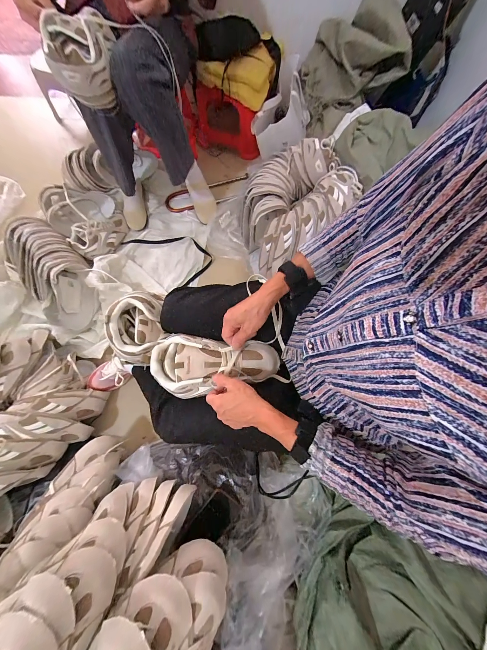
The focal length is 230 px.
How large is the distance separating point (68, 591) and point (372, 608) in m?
0.630

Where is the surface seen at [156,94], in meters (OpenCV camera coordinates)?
(-0.238, -0.632, 0.608)

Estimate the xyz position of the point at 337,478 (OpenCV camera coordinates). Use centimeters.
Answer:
(12.4, 20.1, 30.4)

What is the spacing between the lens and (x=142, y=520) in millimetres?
486

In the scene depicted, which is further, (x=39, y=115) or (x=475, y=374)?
(x=39, y=115)

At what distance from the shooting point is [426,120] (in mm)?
981

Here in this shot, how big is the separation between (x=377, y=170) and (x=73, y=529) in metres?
1.434

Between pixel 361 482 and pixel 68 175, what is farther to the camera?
pixel 68 175

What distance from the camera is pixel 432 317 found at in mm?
183

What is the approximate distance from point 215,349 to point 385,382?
308mm

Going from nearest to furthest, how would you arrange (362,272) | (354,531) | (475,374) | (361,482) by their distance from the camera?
(475,374)
(362,272)
(361,482)
(354,531)

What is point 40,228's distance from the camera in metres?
0.803

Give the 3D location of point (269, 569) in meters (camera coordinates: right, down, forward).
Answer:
(0.064, 0.587, 0.564)

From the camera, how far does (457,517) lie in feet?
0.636

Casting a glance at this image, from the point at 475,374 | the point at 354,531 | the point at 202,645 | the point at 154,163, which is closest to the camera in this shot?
the point at 475,374

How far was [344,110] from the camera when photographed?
907 mm

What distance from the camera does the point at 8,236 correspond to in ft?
2.659

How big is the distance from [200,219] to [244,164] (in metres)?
0.332

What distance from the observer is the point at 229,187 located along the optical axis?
3.244 feet

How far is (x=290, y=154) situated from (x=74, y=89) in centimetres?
62.7

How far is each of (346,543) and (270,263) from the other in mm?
810

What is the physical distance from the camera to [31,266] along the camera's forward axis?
76.1cm

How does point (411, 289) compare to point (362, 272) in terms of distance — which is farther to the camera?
point (362, 272)
